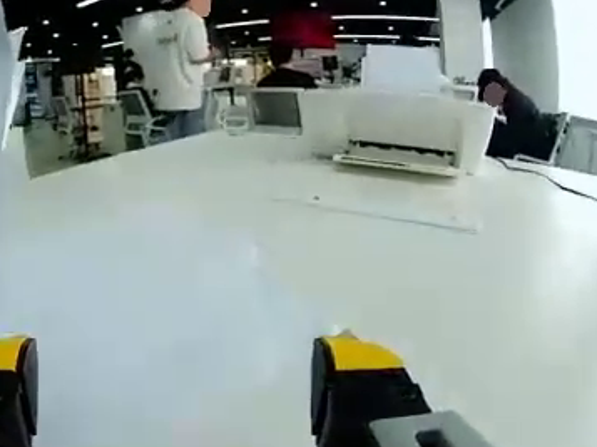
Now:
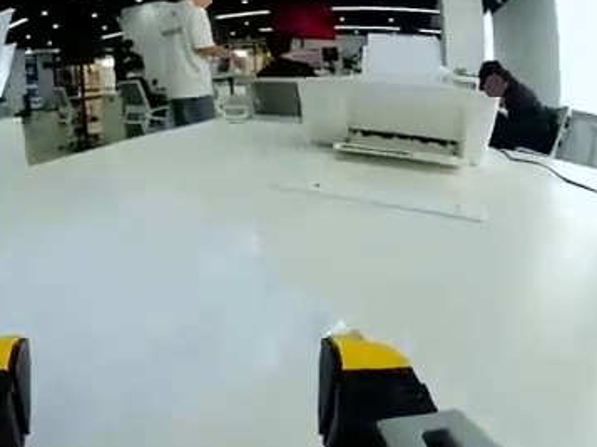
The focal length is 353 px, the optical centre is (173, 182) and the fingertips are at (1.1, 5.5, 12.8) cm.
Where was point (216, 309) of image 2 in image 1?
[217, 318]
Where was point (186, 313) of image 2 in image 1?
[188, 322]
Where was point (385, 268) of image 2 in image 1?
[381, 278]
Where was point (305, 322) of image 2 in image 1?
[302, 329]
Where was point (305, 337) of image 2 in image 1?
[302, 344]
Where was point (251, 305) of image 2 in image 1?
[251, 314]
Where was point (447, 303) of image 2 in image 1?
[441, 311]
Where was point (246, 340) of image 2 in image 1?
[246, 348]
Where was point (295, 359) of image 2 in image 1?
[292, 369]
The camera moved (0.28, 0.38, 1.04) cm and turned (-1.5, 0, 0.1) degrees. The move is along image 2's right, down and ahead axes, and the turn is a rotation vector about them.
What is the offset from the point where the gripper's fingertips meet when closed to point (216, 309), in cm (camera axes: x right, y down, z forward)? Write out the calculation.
Match in image 1: (217, 318)
Lens distortion: small
Corrected for the turn = (217, 318) rotated by (1.5, 0, -0.1) degrees = (217, 307)
Parallax in y = 307 - 309 = -2 px, too small to triangulate
Depth by eye ≈ 21.9 cm
Right of the camera ≈ 2.8 cm
Down from the camera ≈ 8.2 cm
Offset = (right, down, depth) - fingertips = (2.8, 8.2, 21.9) - (1.1, 5.5, 12.8) = (1.7, 2.7, 9.1) cm
Would the fingertips close on that exact spot? no
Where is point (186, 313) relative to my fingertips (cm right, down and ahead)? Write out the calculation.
Match in image 1: (188, 322)
Lens distortion: small
Corrected for the turn = (188, 322) rotated by (1.5, 0, -0.1) degrees = (188, 311)
Parallax in x = 188 - 186 = 2 px, too small to triangulate
Depth by eye ≈ 21.7 cm
Right of the camera ≈ 0.9 cm
Down from the camera ≈ 8.5 cm
Offset = (right, down, depth) - fingertips = (0.9, 8.5, 21.7) - (1.1, 5.5, 12.8) = (-0.2, 3.0, 8.9) cm
Would the fingertips close on that exact spot? no
